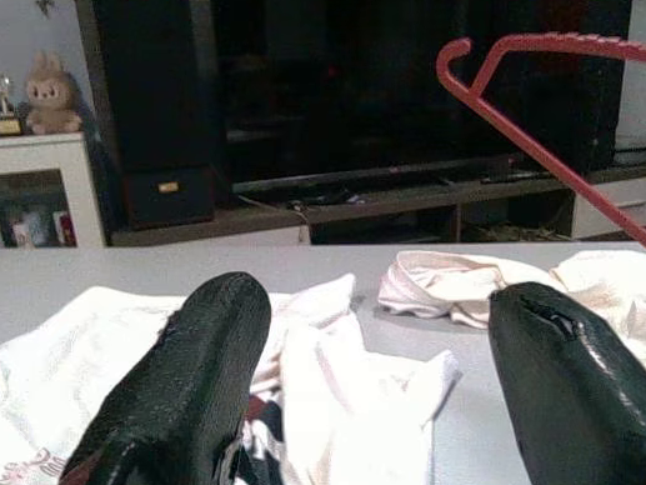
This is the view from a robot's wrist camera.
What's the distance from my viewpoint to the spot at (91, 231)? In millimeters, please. It's 1382 mm away.
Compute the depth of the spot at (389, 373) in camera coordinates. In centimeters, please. Its depth is about 39 cm.
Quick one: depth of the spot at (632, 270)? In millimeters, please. Approximately 572 mm.
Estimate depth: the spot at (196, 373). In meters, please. About 0.07 m.
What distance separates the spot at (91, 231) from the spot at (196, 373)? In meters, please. Around 1.45 m, point to point.
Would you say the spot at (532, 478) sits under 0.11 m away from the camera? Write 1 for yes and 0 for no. 1
